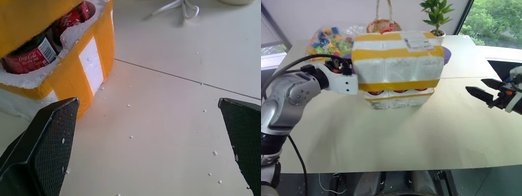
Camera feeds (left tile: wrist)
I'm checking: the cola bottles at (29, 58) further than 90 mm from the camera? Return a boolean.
True
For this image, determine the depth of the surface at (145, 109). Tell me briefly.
Around 270 mm.
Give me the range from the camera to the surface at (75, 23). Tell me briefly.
Approximately 233 mm.
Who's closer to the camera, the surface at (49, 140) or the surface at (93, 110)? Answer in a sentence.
The closer one is the surface at (49, 140).
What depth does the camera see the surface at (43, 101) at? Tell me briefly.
189 mm.
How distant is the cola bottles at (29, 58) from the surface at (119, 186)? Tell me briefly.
About 157 mm apart.
